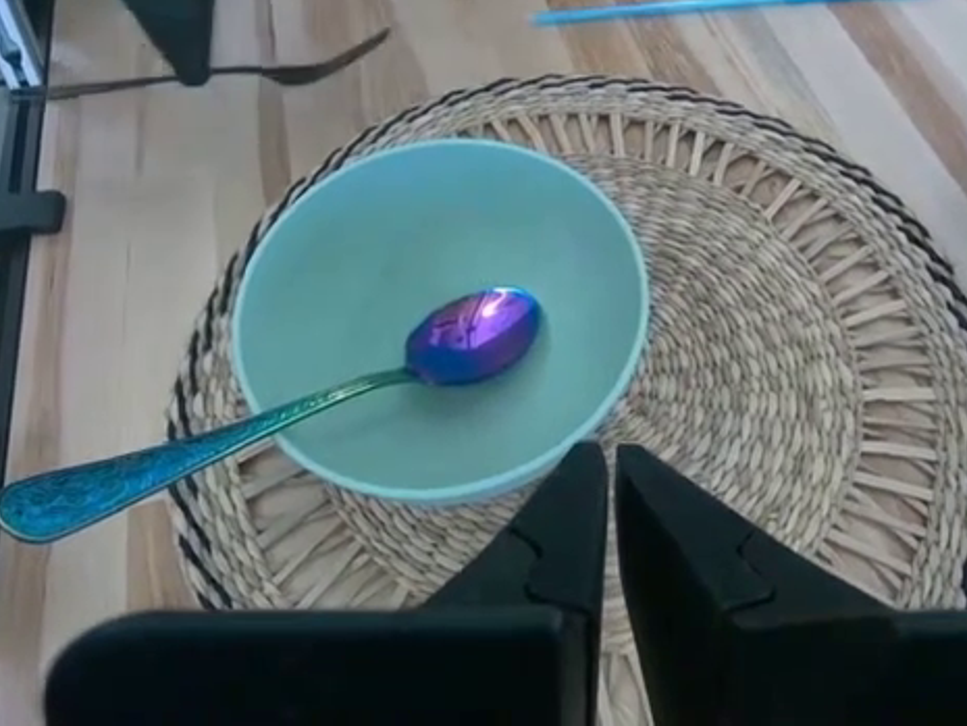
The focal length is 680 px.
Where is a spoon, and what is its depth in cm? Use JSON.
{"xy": [468, 342], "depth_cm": 27.4}
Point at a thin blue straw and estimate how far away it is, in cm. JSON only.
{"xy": [597, 11], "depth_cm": 45.2}
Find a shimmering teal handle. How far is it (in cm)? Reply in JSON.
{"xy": [53, 504], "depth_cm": 16.5}
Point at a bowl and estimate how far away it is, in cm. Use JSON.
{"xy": [446, 219], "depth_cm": 29.3}
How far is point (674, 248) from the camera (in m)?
0.345
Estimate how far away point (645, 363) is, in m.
0.312
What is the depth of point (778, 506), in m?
0.277
